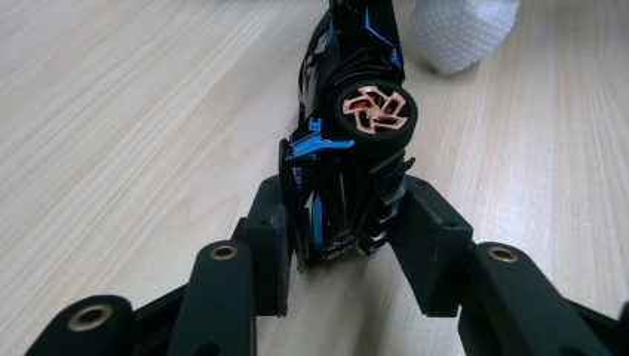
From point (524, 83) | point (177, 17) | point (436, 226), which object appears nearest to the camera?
point (436, 226)

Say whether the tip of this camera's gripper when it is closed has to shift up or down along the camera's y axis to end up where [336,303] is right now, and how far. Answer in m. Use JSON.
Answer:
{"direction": "down", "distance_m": 0.039}

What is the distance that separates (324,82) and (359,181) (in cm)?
2.6

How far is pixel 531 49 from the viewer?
0.627 feet

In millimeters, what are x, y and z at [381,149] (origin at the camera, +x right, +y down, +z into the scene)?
(14, -6, 68)

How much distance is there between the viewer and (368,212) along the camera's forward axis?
0.08 metres

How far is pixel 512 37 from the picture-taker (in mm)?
199

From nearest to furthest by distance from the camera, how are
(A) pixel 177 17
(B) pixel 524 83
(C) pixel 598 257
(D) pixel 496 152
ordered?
(C) pixel 598 257 → (D) pixel 496 152 → (B) pixel 524 83 → (A) pixel 177 17

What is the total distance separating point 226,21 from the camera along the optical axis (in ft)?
0.78

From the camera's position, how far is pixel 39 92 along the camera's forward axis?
0.21 meters

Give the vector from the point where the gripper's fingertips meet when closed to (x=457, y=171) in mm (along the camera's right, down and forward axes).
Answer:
(56, -11, 34)

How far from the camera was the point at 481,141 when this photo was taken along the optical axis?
0.16 metres

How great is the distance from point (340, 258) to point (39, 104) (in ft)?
0.69

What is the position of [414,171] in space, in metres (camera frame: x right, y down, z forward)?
(0.047, -0.003, 0.150)

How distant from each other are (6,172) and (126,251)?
9.5cm

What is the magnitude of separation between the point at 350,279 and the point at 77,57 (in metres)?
0.24

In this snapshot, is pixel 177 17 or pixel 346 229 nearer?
pixel 346 229

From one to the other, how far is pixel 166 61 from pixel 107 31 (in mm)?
72

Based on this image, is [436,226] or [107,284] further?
[107,284]

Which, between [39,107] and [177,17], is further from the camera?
[177,17]

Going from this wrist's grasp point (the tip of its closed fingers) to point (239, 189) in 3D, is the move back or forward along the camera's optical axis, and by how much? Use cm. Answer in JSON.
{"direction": "forward", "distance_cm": 3.8}

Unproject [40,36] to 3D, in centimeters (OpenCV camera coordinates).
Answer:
(-21.2, -11.0, 24.7)

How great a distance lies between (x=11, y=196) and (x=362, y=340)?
0.18 m

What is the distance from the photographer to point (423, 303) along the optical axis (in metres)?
0.07

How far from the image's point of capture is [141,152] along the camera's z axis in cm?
17.0

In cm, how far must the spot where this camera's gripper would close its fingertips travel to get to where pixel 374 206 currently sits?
3.4

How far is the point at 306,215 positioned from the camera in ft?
0.29
